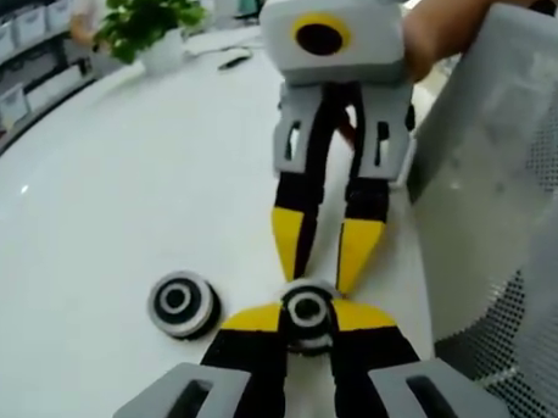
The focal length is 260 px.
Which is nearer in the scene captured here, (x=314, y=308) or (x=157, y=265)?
(x=314, y=308)

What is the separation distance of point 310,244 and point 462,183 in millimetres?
144

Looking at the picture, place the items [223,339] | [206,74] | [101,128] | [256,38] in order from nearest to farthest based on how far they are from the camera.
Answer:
[223,339] → [101,128] → [206,74] → [256,38]

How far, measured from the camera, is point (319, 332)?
120 mm

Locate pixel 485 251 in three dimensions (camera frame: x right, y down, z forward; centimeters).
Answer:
(15.0, 3.6, 14.5)

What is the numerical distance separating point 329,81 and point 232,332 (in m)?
0.140

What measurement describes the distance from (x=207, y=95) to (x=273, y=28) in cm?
36.5

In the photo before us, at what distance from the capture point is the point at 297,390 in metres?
0.111

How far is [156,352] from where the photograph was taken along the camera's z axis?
0.424 ft

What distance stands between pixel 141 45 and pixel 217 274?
28.51 inches

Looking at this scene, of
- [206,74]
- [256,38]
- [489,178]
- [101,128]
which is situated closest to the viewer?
[489,178]

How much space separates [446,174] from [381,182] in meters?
0.124

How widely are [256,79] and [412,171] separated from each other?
357 mm

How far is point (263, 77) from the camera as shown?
46.7 cm

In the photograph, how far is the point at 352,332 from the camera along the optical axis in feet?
0.264

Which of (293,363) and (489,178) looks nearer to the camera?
(293,363)

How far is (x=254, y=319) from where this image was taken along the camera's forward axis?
0.094 meters

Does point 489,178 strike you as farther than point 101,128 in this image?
No

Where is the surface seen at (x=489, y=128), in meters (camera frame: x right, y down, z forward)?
(0.168, -0.061, 0.151)

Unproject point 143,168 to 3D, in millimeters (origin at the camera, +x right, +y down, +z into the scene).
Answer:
(-161, -43, 274)

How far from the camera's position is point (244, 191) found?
22.5cm

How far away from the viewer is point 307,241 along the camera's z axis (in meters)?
0.155

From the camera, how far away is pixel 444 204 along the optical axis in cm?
19.9
